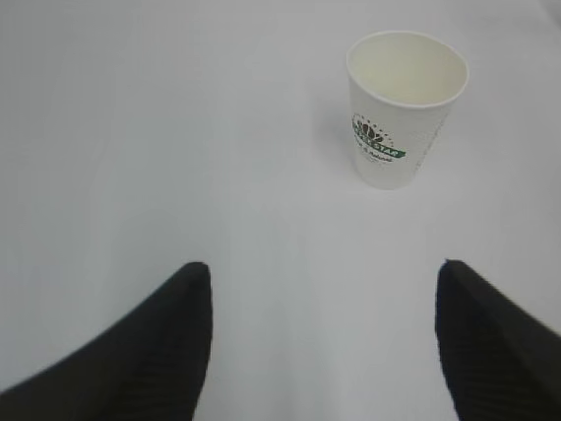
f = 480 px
How far does the paper cup extend at its longest? A rough figure will do.
Roughly 12 centimetres
the paper cup, width
A rough figure will do.
Roughly 8 centimetres
